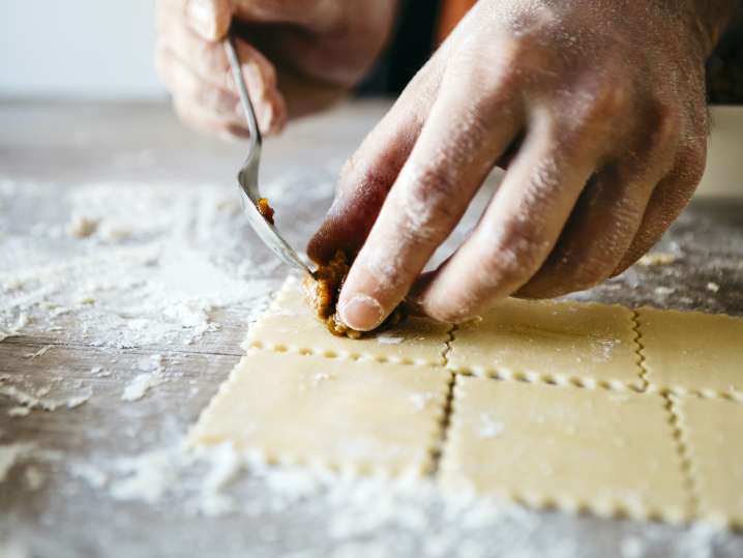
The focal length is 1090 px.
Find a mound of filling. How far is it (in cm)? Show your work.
Location: (329, 296)
Edges: (313, 274), (378, 329)
Apparent span = √((378 - 313)² + (329 - 274)²) = 85 px
Physical span ≈ 2.6 cm
Depth = focal length · physical span / apparent span = 1090 · 2.6 / 85 = 33.3 cm
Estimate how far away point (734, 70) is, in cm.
43.0
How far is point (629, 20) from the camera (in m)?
0.31
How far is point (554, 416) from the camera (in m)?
0.29
